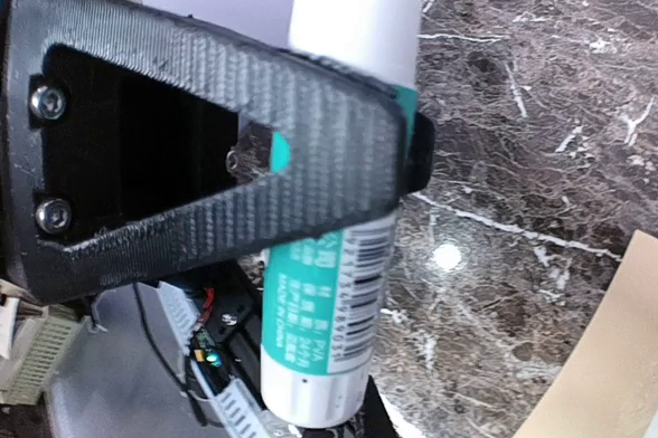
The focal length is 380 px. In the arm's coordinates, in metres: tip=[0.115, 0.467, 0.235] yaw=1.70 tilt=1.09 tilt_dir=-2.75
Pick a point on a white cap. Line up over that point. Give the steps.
White cap: at (359, 21)
Spot straight below the gripper: (349, 389)
Offset right in the image: about 0.036 m
Offset up in the image: about 0.043 m
Image right, in the arm's axes = (cos(yaw), sin(yaw)) = (cos(1.70), sin(1.70)) = (-0.129, 0.992)
Image up, in the arm's axes = (-sin(yaw), cos(yaw)) = (-0.992, -0.129)
Move = offset right * image right + offset up * image up = 0.036 * (-0.129, 0.992) + 0.043 * (-0.992, -0.129) = (-0.047, 0.030) m
Goal = tip + move = (0.115, 0.467) + (-0.047, 0.030) = (0.068, 0.497) m
Length of the move = sqrt((-0.047)^2 + 0.030^2) = 0.056 m
Lined up before moving (within 0.02 m)? 0.056 >= 0.02, so no
